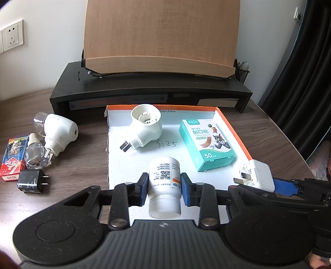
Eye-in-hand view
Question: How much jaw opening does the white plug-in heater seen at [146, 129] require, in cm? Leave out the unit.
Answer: 5.4

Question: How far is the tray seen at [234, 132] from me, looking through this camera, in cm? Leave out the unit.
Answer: 26.6

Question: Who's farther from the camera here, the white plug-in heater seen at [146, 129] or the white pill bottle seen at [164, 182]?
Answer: white plug-in heater

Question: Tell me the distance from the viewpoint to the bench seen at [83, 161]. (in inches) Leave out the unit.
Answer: 8.8

